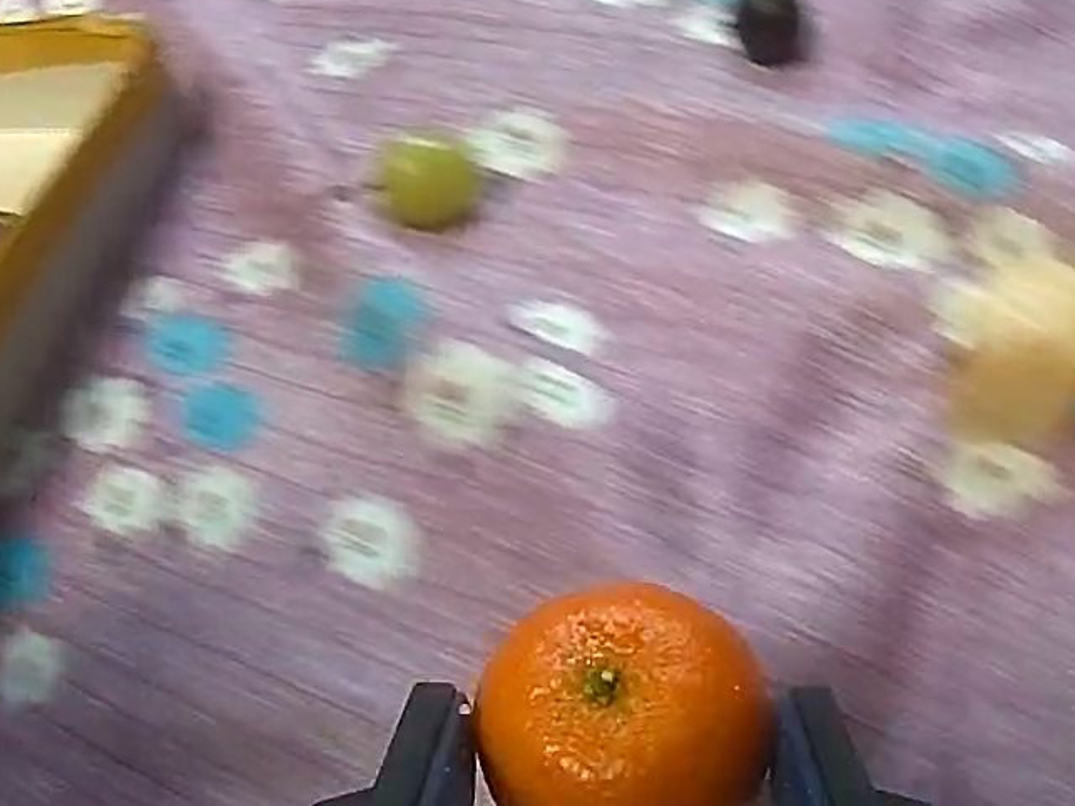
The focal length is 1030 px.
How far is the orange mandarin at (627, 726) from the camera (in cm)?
11.8
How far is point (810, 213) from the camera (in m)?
0.245
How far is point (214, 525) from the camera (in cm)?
21.0
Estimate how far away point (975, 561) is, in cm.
18.9
